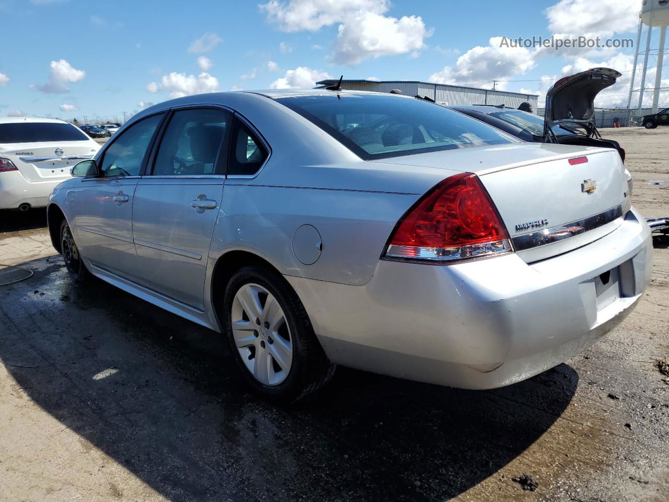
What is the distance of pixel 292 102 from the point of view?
283 centimetres

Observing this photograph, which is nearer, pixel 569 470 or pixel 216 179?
pixel 569 470

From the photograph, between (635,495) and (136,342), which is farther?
(136,342)

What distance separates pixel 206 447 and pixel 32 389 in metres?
1.33

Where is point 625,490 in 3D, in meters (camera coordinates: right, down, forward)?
(1.11, 0.91, 1.98)

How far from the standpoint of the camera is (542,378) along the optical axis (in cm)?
285

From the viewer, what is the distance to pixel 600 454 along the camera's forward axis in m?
2.20

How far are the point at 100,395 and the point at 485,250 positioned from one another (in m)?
2.24

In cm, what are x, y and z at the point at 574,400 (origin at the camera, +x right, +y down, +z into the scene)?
(121, 76, 262)

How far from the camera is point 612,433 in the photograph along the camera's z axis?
2340 millimetres

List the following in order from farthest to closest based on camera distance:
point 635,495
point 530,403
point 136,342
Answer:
1. point 136,342
2. point 530,403
3. point 635,495

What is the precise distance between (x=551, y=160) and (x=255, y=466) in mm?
1790

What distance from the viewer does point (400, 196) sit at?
78.1 inches

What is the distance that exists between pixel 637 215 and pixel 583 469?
1.32 meters

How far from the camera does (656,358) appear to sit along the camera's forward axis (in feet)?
9.83

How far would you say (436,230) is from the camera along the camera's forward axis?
74.9 inches

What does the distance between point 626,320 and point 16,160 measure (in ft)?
25.4

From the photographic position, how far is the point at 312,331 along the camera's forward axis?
2367 millimetres

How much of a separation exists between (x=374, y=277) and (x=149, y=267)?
6.40ft

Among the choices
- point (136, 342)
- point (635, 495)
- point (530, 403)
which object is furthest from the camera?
point (136, 342)

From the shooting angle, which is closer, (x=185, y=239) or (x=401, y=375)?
(x=401, y=375)

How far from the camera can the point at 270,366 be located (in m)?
2.64

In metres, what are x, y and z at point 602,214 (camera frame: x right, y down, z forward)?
(1.20, -0.16, 2.32)
